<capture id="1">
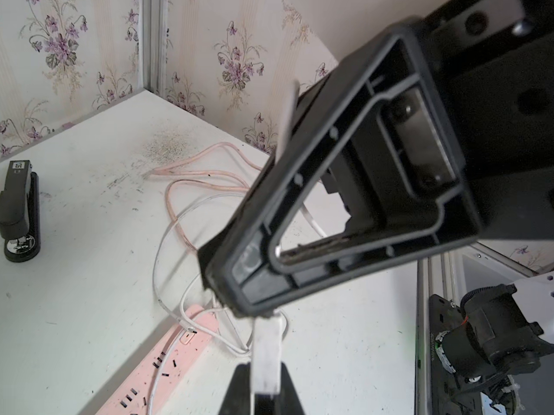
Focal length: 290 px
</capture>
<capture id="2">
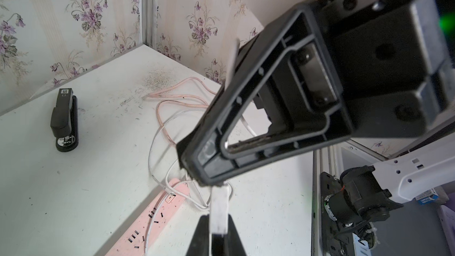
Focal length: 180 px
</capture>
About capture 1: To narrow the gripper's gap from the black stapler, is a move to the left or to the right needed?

Left.

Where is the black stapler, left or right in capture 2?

Left.

